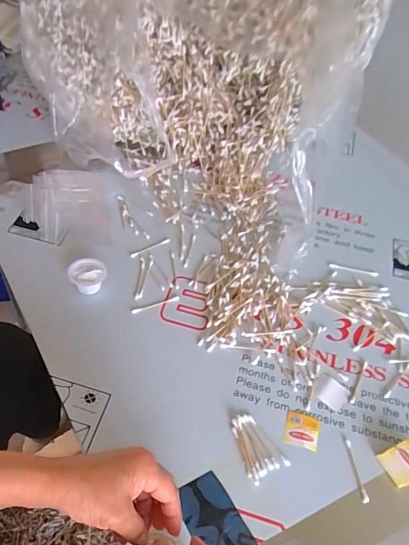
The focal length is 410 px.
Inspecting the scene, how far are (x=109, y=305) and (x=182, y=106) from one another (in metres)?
0.396

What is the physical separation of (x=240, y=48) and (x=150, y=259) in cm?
35.3

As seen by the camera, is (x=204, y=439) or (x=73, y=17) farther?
(x=73, y=17)

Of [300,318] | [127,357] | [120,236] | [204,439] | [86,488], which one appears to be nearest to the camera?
[86,488]

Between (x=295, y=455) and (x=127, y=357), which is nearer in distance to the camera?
(x=295, y=455)

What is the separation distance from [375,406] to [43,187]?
0.607 meters

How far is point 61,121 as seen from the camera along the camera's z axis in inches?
30.63

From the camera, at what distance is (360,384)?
1.803 ft

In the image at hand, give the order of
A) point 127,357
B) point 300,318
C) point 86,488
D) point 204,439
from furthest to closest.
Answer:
point 300,318 → point 127,357 → point 204,439 → point 86,488

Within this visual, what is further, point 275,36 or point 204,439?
point 275,36

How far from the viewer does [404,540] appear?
82.5 cm

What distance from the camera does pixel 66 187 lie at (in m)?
0.721

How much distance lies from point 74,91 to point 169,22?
187 millimetres

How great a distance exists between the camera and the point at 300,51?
0.714 m

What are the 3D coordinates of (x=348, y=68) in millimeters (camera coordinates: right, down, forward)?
(173, -242, 648)

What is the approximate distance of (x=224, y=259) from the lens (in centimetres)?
66.7

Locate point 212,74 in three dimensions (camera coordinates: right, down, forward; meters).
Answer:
(-0.002, -0.309, 0.799)

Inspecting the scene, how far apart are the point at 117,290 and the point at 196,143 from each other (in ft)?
1.127

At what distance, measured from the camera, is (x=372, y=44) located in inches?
30.60

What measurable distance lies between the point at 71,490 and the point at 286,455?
28.3 cm

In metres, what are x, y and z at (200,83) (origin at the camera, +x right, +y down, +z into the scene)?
(-0.021, -0.295, 0.791)

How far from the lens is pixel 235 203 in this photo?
760mm

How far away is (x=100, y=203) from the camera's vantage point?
0.716m
